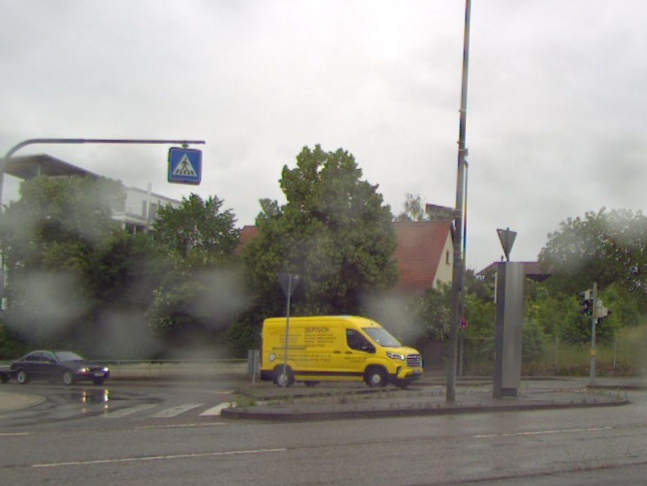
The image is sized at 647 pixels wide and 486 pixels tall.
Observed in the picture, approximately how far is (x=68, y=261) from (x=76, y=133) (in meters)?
26.2

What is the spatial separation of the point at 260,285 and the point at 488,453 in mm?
35113

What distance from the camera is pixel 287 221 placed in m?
39.1

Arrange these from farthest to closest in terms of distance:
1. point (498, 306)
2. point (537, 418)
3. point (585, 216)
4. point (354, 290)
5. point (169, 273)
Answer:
point (585, 216) > point (169, 273) > point (354, 290) > point (498, 306) > point (537, 418)

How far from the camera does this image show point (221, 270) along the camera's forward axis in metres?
46.2

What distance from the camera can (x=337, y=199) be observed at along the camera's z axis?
39824 millimetres

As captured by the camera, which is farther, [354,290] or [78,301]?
[78,301]

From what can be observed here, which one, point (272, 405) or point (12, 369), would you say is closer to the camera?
point (272, 405)

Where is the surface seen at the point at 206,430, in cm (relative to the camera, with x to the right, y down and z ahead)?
(-164, 254, 1108)

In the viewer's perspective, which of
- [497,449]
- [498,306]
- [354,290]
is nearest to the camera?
[497,449]

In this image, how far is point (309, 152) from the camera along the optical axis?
136 feet

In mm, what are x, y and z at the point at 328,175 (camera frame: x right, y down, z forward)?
(304, -3293, 41536)

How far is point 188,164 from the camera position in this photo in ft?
67.2

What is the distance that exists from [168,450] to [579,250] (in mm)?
72020

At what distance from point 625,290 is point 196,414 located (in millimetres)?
64930

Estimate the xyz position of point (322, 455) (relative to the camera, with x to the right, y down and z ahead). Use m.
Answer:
(-0.01, 2.36, 8.97)

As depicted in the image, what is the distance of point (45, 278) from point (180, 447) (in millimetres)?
39613

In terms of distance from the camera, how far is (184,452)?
29.7 ft

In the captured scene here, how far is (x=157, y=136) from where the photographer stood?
20568 mm

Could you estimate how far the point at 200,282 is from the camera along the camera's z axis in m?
44.2

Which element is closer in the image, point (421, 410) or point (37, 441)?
point (37, 441)

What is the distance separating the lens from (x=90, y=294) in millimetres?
45471

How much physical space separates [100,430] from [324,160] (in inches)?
1232
